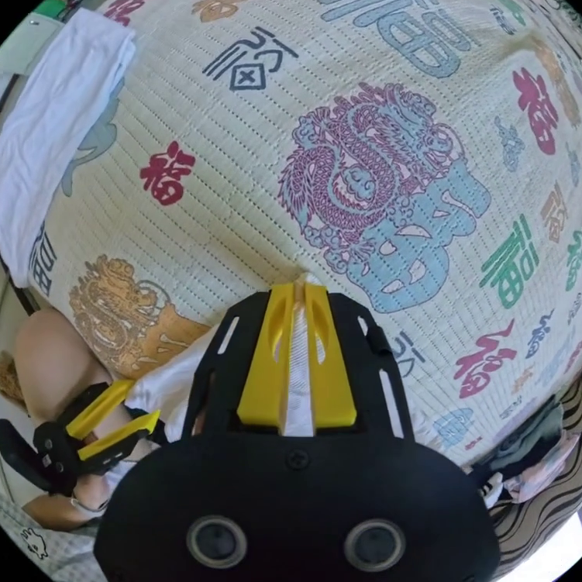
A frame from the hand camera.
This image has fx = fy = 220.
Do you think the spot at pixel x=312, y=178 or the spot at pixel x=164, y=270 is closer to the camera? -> the spot at pixel x=312, y=178
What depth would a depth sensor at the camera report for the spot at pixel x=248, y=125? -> 13.2 centimeters
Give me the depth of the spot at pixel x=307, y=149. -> 13.6 centimeters
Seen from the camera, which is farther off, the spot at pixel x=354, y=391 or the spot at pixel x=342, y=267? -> the spot at pixel x=342, y=267
